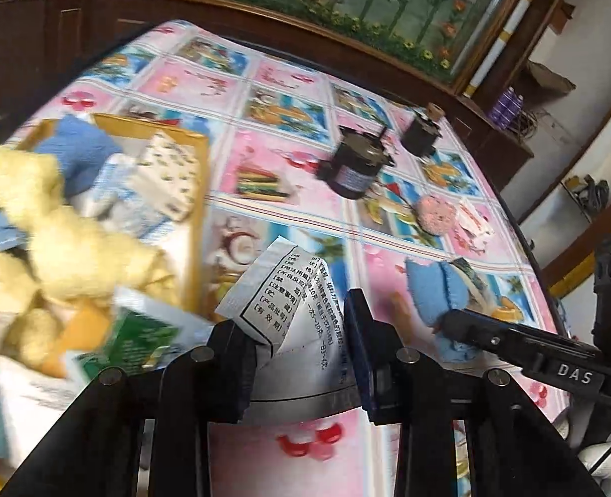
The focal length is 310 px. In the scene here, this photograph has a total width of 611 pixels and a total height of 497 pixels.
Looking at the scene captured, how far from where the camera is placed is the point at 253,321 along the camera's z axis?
105 mm

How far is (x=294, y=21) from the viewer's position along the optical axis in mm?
1013

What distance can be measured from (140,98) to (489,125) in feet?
5.063

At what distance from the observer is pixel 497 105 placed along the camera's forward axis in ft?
4.115

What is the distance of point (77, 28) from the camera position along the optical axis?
2.708ft

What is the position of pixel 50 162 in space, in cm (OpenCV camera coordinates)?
(-16.7, -5.2, 14.5)

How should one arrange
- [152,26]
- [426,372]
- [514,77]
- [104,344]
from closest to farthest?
[426,372], [104,344], [152,26], [514,77]

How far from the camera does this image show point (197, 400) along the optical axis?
0.066m

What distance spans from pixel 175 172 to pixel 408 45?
1428 millimetres

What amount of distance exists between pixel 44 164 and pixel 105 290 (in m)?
0.093

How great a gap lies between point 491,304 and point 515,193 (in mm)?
1597

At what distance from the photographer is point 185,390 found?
0.066 meters

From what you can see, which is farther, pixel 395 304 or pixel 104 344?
pixel 395 304

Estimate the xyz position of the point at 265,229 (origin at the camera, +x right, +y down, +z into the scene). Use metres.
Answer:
(-0.036, -0.017, 0.278)

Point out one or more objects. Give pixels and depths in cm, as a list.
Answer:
- white foil sachet [291,297]: 11.0 cm

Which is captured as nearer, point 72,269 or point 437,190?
point 72,269

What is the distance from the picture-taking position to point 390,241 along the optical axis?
334 mm

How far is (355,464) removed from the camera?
17.7cm
